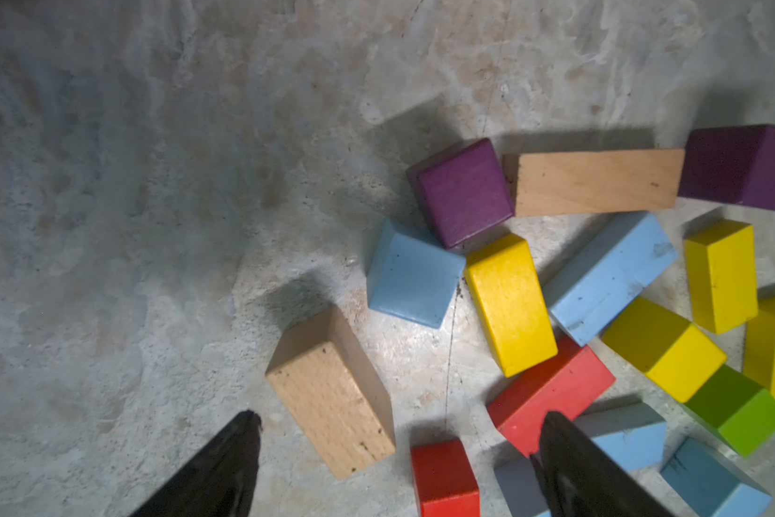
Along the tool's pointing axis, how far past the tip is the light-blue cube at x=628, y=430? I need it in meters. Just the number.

0.049

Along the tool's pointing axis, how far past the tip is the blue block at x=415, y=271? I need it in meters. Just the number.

0.040

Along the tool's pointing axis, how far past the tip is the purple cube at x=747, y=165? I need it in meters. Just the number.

0.064

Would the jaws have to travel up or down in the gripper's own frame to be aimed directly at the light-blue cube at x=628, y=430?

down

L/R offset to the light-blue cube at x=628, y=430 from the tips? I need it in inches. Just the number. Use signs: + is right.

5.0

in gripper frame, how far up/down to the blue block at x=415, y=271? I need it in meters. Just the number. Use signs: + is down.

-0.025

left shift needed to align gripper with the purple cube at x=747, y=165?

No

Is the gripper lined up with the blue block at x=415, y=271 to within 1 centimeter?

No

